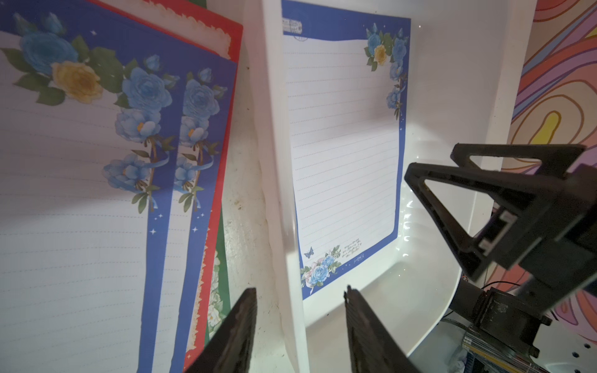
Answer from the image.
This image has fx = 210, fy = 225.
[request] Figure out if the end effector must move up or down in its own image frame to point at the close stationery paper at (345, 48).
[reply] Up
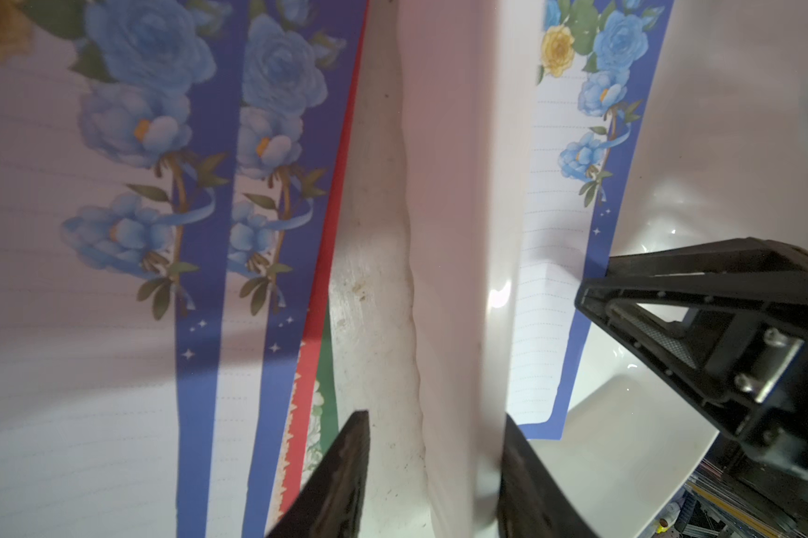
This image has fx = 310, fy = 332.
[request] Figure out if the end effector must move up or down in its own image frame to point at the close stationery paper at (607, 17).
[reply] Up
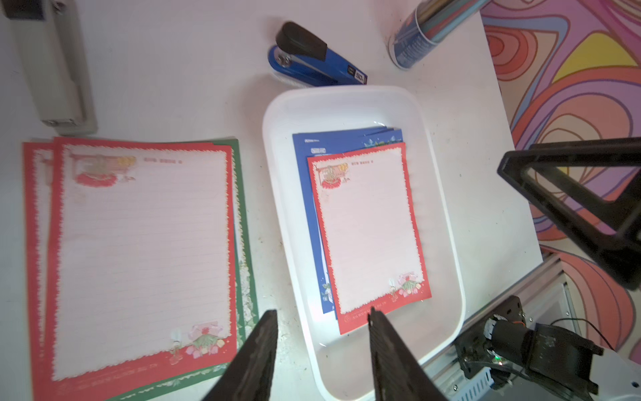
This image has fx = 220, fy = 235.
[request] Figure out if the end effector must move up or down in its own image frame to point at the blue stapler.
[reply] Up
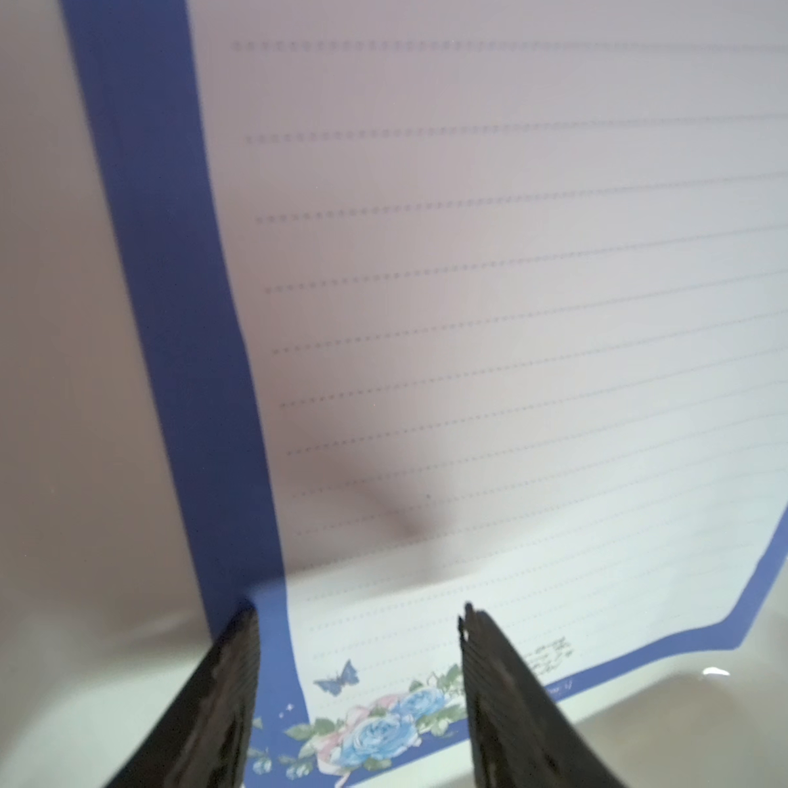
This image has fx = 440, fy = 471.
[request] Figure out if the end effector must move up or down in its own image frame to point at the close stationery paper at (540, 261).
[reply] Up
